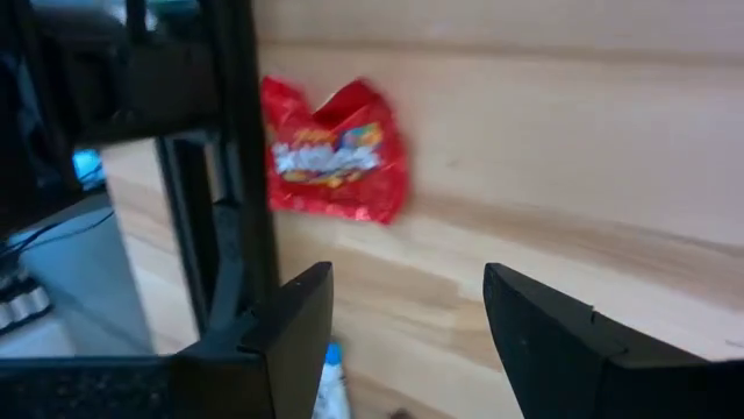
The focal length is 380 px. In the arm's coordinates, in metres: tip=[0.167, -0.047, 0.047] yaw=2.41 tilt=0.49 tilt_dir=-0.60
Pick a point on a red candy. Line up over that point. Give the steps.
Red candy: at (335, 154)
Where the gripper would land: (467, 206)
Offset right in the picture ≈ -0.058 m
Offset up in the picture ≈ 0.019 m
Picture right, in the arm's axes = (cos(yaw), sin(yaw)) = (cos(2.41), sin(2.41)) = (-0.744, 0.668)
Picture up, in the arm's axes = (-sin(yaw), cos(yaw)) = (-0.668, -0.744)
Move = offset right × picture right + offset up × picture up = -0.058 × (-0.744, 0.668) + 0.019 × (-0.668, -0.744) = (0.030, -0.053) m
New position = tip + move = (0.167, -0.047) + (0.030, -0.053) = (0.197, -0.100) m
Distance to move = √(0.030² + (-0.053)²) = 0.061 m
Lined up before the move (within 0.02 m)? 0.061 ≥ 0.02, so no
